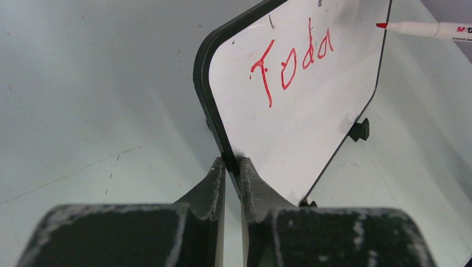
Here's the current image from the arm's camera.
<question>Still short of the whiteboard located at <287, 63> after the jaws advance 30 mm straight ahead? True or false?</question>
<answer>True</answer>
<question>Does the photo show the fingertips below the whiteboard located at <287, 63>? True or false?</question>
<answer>True.</answer>
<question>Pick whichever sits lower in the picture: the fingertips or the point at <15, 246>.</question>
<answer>The point at <15, 246> is lower in the picture.</answer>
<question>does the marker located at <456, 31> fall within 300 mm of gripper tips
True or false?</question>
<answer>True</answer>
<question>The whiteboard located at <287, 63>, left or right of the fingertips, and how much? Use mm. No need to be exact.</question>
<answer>For the whiteboard located at <287, 63>: 35 mm to the right.</answer>
